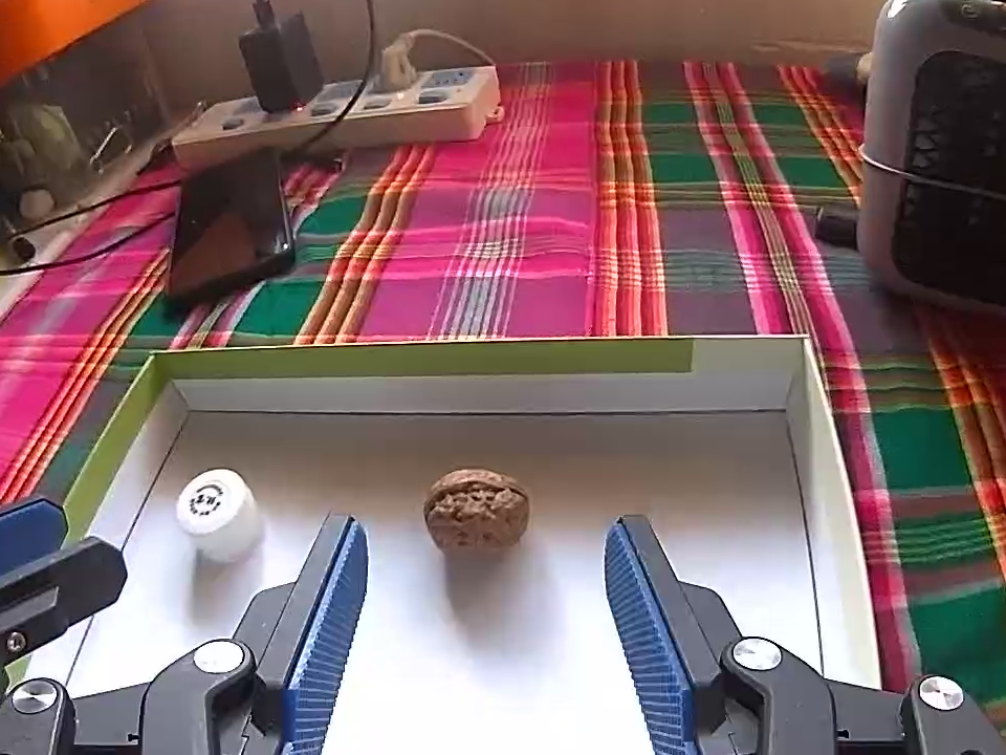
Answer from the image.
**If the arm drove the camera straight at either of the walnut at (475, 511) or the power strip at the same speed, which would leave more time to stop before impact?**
The power strip.

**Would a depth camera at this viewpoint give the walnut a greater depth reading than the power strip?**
No.

